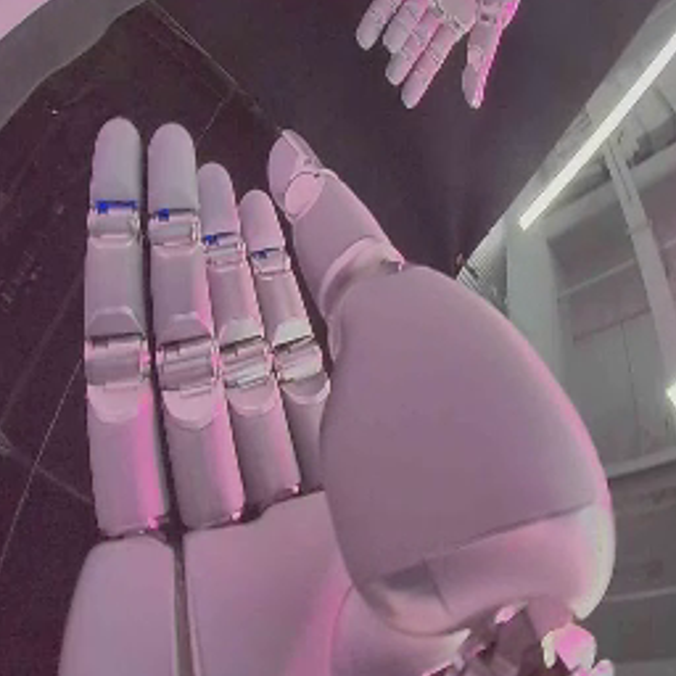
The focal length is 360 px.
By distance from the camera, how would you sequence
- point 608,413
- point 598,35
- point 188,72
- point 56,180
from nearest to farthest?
point 56,180
point 188,72
point 598,35
point 608,413

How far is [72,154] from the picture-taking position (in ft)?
1.797

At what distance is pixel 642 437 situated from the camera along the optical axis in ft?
6.221

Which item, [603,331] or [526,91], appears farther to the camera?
[603,331]

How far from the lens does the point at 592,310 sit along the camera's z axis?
7.788ft

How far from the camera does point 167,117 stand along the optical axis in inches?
26.99

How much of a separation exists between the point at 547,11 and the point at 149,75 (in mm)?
1199

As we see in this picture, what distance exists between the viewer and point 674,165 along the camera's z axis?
1882 millimetres

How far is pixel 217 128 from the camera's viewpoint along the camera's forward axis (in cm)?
76.8

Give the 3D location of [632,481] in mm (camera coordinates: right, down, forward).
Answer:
(1586, 701, 1505)

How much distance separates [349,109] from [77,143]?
2.396 feet

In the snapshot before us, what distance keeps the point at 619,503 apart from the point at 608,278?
4.801 feet

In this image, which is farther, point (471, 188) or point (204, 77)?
point (471, 188)

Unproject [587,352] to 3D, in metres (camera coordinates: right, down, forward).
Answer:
(1.931, 0.146, 2.360)

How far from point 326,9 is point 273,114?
0.899ft

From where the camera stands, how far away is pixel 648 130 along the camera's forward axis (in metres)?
2.327

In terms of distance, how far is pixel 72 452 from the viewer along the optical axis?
566mm

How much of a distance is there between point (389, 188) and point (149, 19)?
82.8 centimetres

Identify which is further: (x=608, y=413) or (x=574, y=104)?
(x=608, y=413)

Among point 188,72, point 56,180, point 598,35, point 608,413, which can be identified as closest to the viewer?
point 56,180

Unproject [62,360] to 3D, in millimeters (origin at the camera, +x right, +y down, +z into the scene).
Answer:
(-532, 52, 578)

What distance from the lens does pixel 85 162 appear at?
0.573 metres

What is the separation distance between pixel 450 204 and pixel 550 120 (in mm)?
481
